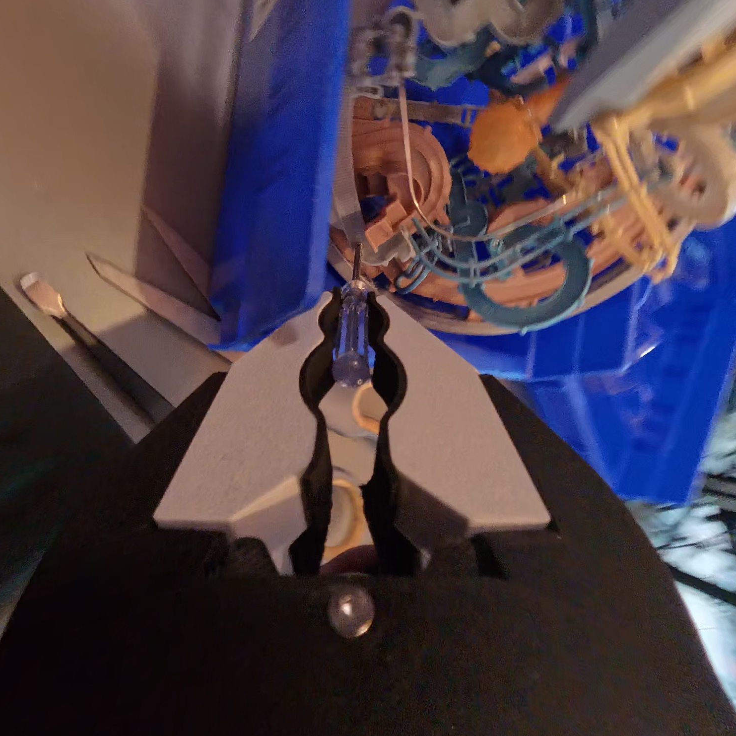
Question: Looking at this photo, what's the depth of the point at (596, 265)?
1: 45.7 centimeters
2: 97.6 centimeters
3: 21.4 centimeters
4: 208.5 centimeters
Answer: 3

Question: In terms of depth, which comes first from the camera: the point at (325, 72) or the point at (581, 152)?
1: the point at (581, 152)
2: the point at (325, 72)
Answer: 2

Question: the depth at the point at (683, 96)?
1: 6.3 centimeters
2: 11.0 centimeters
Answer: 2

Question: depth from camera for the point at (314, 135)
1: 9.3 centimeters
2: 35.6 centimeters
3: 4.8 centimeters
4: 18.2 centimeters
Answer: 1

Question: From this vantage point, how far off is the point at (29, 239)?
1: 8.2 centimeters
2: 13.4 centimeters
3: 21.8 centimeters
Answer: 2

Question: I'd like the distance from the camera to the point at (386, 304).
1: 47.5 centimeters
2: 24.0 centimeters
3: 12.1 centimeters
4: 6.1 centimeters
Answer: 3

